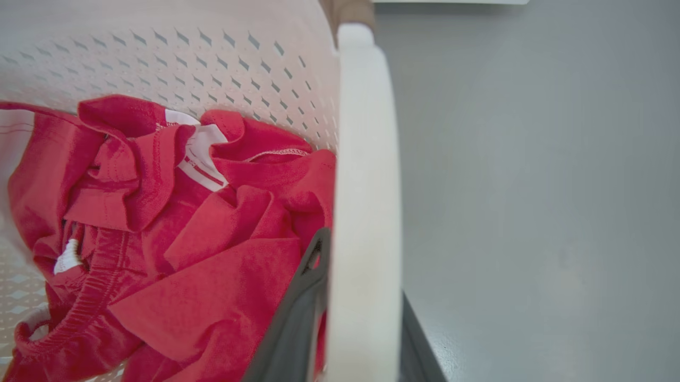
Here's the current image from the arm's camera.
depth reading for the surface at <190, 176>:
6 inches
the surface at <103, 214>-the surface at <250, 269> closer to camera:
the surface at <250, 269>
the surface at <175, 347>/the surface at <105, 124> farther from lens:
the surface at <105, 124>
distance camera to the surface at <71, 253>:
6 inches
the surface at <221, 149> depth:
5 inches
